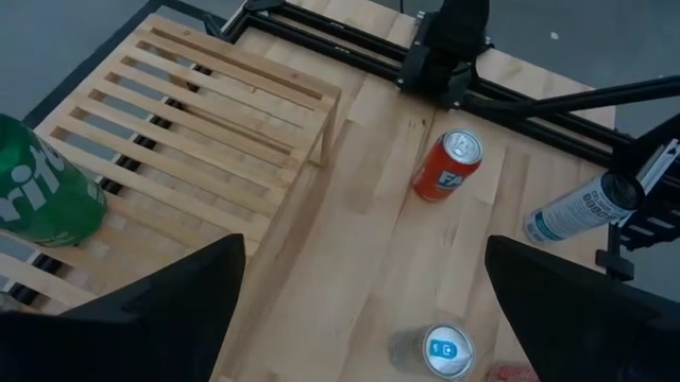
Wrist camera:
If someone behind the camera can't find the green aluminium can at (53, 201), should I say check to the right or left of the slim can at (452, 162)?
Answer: left
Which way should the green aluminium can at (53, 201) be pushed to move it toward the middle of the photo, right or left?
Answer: right
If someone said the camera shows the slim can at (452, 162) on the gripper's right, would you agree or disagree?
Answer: agree
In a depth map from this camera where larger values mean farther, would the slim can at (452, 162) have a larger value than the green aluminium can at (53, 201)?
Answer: yes
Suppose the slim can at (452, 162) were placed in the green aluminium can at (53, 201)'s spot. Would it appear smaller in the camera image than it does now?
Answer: no
